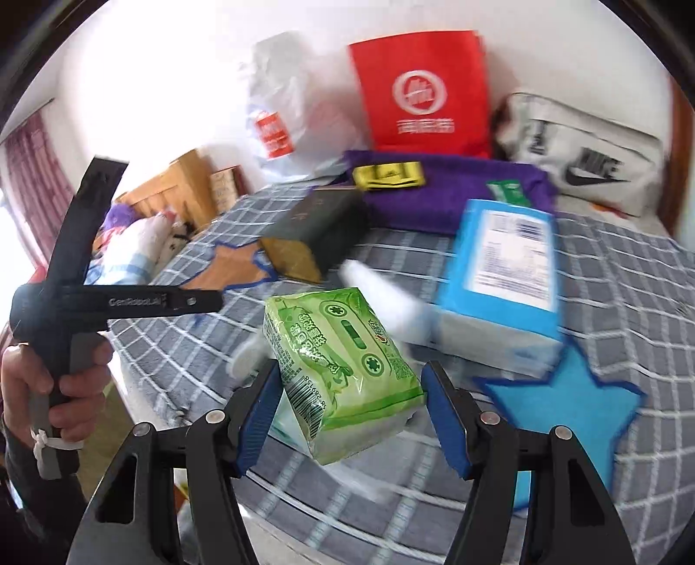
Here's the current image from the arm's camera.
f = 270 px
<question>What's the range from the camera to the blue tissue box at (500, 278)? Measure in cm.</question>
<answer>17.0 centimeters</answer>
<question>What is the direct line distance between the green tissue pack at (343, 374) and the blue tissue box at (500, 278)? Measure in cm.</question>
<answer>13.7 centimeters</answer>
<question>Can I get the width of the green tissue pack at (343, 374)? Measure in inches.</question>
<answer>2.0 inches</answer>
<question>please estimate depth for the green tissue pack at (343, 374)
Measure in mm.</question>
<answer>96 millimeters</answer>
